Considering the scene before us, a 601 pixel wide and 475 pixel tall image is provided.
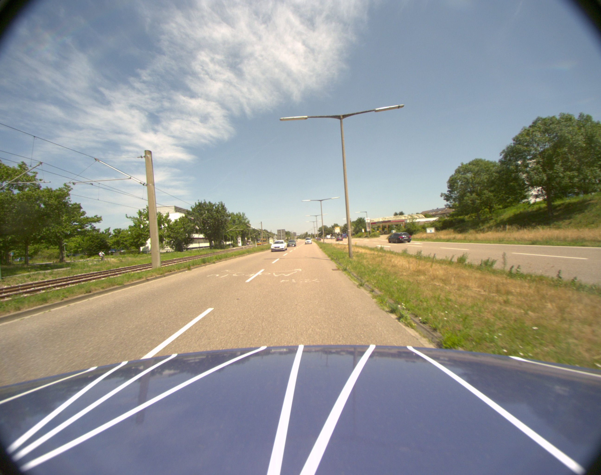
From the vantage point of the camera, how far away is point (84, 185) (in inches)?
469

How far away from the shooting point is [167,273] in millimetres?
9821

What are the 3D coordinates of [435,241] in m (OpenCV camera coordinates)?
(15.97, 0.18, 25.13)

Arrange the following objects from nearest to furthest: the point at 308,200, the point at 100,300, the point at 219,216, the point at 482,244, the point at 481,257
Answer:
the point at 100,300, the point at 481,257, the point at 482,244, the point at 308,200, the point at 219,216

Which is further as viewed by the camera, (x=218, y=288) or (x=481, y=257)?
(x=481, y=257)

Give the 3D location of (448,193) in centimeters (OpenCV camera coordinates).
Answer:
(2530, -804, 3647)

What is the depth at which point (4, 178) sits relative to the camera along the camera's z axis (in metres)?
18.9

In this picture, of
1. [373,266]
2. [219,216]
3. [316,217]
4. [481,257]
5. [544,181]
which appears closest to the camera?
[373,266]

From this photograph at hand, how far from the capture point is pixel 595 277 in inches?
246

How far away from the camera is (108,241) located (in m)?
57.4

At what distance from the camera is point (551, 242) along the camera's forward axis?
44.2 ft

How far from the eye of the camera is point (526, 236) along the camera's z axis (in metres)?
16.0

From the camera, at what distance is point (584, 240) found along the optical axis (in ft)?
40.7

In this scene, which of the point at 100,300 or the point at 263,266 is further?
the point at 263,266

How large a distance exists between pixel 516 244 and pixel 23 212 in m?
42.3

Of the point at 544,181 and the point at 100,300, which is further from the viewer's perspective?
the point at 544,181

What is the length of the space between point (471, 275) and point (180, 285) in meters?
10.3

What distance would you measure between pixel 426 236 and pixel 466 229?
7.91 m

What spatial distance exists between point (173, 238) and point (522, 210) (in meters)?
69.4

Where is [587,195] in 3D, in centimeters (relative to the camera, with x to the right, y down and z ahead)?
(3157, -489, 2330)

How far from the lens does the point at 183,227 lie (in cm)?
5625

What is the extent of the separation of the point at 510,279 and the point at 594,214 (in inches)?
977

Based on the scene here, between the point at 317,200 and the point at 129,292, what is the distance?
119ft
